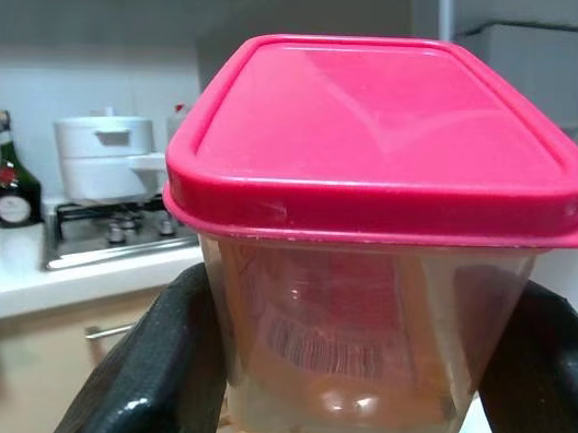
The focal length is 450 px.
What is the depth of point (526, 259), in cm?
6.5
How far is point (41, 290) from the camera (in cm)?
59.2
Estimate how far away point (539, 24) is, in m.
0.429
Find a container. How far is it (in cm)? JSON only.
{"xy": [380, 244], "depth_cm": 5.8}
